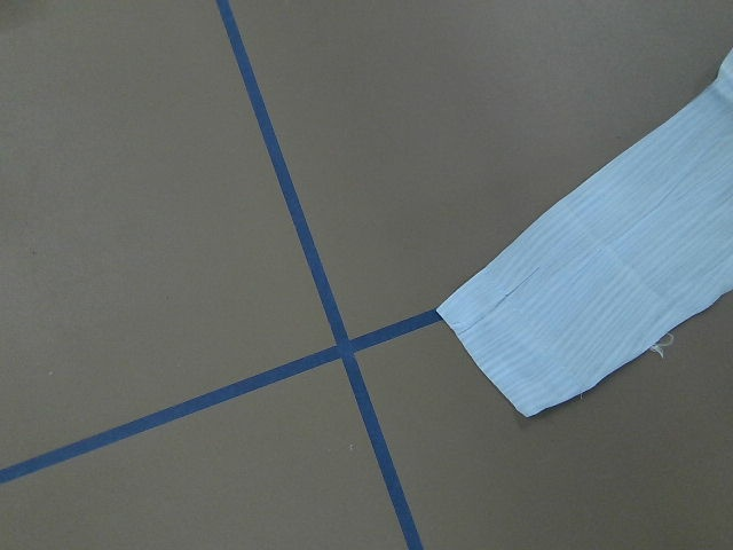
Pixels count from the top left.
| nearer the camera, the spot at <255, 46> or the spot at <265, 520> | spot at <265, 520> |
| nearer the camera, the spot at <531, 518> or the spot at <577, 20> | spot at <531, 518> |
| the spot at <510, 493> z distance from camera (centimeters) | 37.7 |
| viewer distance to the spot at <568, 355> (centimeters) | 38.9 |
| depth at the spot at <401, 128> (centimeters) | 43.0 |
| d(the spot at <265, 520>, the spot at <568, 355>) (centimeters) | 25.0 |
